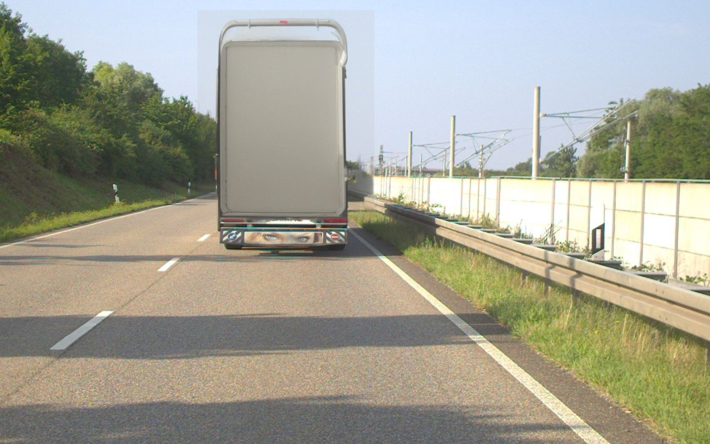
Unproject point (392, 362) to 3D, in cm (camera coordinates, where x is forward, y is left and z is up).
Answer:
(1401, -31, -114)

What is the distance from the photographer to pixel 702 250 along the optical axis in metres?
49.9

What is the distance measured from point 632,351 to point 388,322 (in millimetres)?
4907

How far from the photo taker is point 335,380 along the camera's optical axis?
1272 centimetres

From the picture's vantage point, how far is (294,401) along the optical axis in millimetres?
11455

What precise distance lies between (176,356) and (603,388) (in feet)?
12.8

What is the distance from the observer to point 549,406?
1135cm

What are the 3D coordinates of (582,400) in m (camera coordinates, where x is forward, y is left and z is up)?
(11.75, -1.56, -1.22)

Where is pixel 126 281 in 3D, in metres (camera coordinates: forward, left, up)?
(23.85, 3.20, -0.83)

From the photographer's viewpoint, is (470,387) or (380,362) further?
(380,362)

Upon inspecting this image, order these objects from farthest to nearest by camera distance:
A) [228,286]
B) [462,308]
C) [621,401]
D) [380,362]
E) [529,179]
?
[529,179]
[228,286]
[462,308]
[380,362]
[621,401]

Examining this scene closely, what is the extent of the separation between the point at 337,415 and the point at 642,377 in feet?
7.87

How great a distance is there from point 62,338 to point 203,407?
4.60 m

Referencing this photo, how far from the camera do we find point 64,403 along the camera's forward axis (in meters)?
11.3

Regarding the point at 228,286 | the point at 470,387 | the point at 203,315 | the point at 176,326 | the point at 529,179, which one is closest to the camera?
the point at 470,387

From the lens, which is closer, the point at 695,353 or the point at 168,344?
the point at 695,353

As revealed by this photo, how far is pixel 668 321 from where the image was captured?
508 inches

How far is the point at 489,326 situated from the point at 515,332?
2.34 feet

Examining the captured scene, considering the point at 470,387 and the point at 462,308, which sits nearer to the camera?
the point at 470,387

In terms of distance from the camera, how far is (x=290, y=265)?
2821cm

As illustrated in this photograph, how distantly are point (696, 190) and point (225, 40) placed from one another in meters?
24.5

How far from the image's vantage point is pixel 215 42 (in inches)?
1184

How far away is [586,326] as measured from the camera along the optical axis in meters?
16.0
